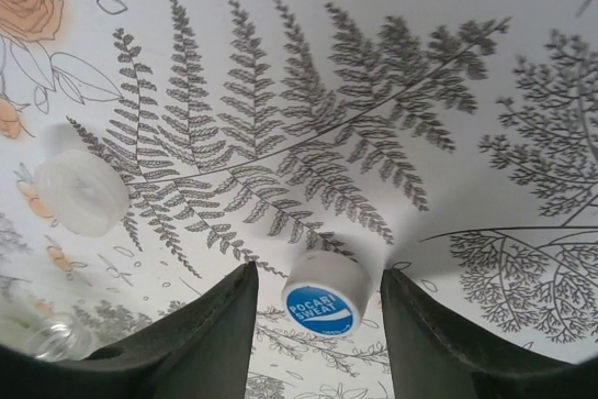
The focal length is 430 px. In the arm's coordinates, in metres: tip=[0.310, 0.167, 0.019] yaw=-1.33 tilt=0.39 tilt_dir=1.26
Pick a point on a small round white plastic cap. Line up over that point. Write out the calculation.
Small round white plastic cap: at (83, 192)
Spot straight below the gripper: (318, 274)
Error right in the picture ≈ -0.100 m
Error up in the picture ≈ 0.010 m
Picture right, in the arm's axes = (cos(yaw), sin(yaw)) = (cos(-1.33), sin(-1.33)) = (0.238, -0.971)
Picture up, in the arm's axes = (-sin(yaw), cos(yaw)) = (0.971, 0.238)
Move = error right × picture right + error up × picture up = -0.100 × (0.238, -0.971) + 0.010 × (0.971, 0.238) = (-0.014, 0.099) m
New position = tip + move = (0.310, 0.167) + (-0.014, 0.099) = (0.296, 0.266) m
Length of the move = √((-0.014)² + 0.099²) = 0.100 m
Already lined up (within 0.02 m)? 0.100 ≥ 0.02, so no
